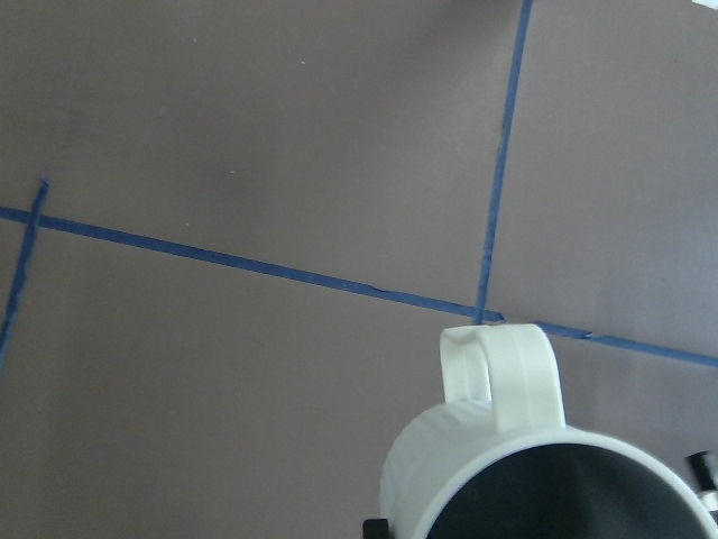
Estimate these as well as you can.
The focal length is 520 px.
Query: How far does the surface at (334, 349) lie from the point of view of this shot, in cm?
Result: ~46.5 cm
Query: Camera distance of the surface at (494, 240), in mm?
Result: ~503 mm
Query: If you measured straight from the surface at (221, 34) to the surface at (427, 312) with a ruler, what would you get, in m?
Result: ~0.315 m
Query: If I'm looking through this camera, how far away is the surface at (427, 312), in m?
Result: ~0.484 m
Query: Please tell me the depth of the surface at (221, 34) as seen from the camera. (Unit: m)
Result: ~0.470 m
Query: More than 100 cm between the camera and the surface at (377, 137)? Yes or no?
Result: no
